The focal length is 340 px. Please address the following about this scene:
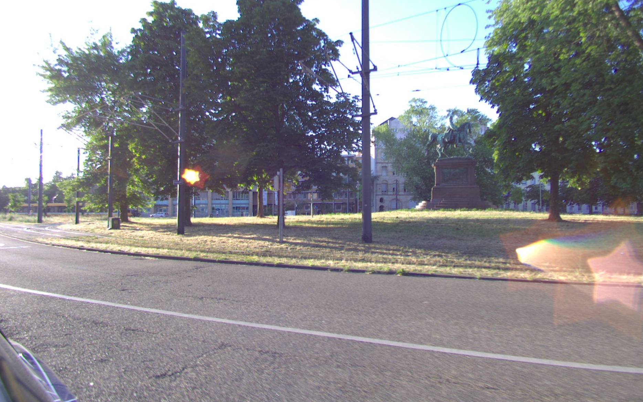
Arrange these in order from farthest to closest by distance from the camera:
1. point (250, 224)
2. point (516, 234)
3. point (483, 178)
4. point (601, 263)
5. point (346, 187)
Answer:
point (483, 178) > point (250, 224) > point (346, 187) > point (516, 234) > point (601, 263)

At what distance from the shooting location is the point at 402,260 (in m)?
10.5

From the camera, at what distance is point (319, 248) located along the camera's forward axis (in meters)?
13.5

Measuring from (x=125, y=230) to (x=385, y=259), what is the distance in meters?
21.8

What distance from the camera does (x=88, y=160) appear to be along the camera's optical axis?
95.6 feet

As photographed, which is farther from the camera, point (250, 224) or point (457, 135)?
point (457, 135)

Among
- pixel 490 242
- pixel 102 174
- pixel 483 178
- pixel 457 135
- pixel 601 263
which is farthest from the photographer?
pixel 483 178

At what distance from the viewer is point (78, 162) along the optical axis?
31863mm

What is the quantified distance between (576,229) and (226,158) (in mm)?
18501

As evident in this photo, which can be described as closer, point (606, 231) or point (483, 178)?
point (606, 231)

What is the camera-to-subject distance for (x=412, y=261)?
10.3 m

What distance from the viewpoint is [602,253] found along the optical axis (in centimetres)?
1092

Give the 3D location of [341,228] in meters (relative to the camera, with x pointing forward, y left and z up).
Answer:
(19.80, -1.14, -1.55)

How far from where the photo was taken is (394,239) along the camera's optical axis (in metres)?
14.7

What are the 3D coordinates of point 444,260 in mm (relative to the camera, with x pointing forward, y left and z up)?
(10690, -3782, -1769)

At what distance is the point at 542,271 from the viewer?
8.77m

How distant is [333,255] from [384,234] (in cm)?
500

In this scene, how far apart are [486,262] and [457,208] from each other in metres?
28.9

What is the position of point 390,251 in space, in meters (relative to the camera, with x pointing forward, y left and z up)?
(12.54, -2.49, -1.77)

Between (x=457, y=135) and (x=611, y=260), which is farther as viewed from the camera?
(x=457, y=135)

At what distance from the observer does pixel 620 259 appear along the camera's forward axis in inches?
410

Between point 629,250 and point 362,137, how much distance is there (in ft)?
35.4

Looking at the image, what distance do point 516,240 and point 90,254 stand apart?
16081 mm
